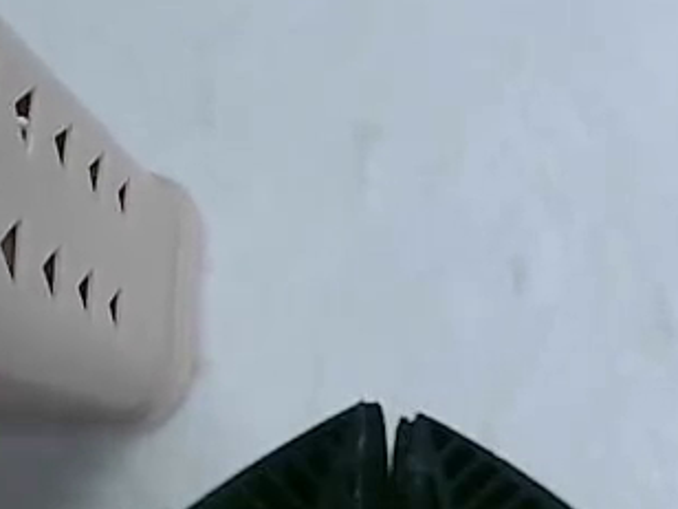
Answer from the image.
Report the depth value at the spot at pixel x=157, y=135.

about 303 mm

Say the depth of the spot at pixel x=7, y=219.

about 199 mm

At what distance from the camera does the spot at pixel x=637, y=479 appear?

about 246 mm

From this vantage point, how far off is the spot at pixel x=591, y=472?

about 249 mm

From the spot at pixel x=157, y=135, how far is the spot at pixel x=298, y=382?

about 87 mm

Could you estimate how far the spot at pixel x=152, y=16 is from the camera?

about 315 mm

In this picture, how far from the camera is the spot at pixel x=298, y=382?

about 273 mm

Quick check: how far is the spot at pixel x=152, y=16 from the spot at pixel x=591, y=472?

about 188 mm

